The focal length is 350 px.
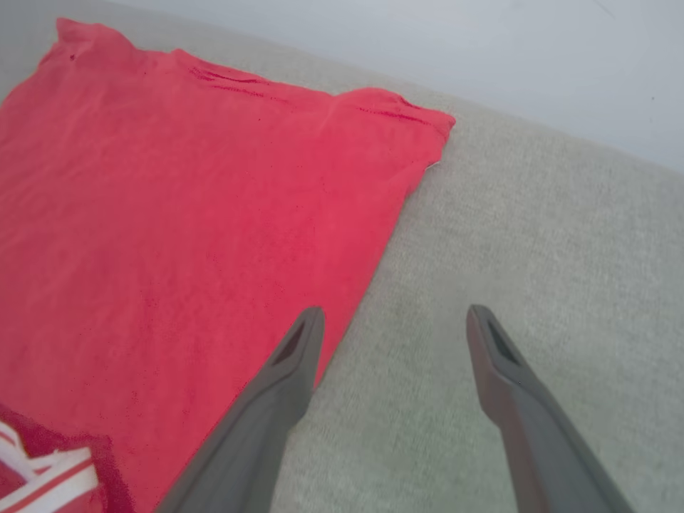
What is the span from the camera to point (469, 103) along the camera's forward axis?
27.9cm

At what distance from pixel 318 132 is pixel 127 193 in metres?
0.14

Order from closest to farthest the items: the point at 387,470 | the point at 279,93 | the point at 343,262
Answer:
the point at 387,470 → the point at 343,262 → the point at 279,93

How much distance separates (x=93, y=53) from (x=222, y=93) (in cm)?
12.2

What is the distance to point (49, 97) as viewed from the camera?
0.31 meters

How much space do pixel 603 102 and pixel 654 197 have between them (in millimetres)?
179

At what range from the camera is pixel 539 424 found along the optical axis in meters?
0.07

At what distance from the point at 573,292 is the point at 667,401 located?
0.242 ft

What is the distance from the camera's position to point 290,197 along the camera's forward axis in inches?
9.64

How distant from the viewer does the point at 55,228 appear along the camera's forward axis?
0.25 m

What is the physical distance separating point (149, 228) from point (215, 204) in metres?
0.04

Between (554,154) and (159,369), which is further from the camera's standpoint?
(554,154)

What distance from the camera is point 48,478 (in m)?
0.17

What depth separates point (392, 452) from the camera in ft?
0.56

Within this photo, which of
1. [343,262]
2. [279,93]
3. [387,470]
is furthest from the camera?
[279,93]

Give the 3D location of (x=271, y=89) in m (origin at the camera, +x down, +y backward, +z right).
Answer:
(-0.136, -0.293, -0.056)

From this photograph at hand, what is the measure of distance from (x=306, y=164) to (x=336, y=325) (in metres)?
0.12

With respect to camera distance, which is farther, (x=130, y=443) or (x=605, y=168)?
(x=605, y=168)

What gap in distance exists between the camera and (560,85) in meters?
0.35

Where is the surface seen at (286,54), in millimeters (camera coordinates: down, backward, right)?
(-182, -324, -50)

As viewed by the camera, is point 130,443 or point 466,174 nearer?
point 130,443

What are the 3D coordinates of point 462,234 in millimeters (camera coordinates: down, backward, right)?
(-14, -218, 77)

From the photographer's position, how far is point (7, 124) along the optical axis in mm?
296
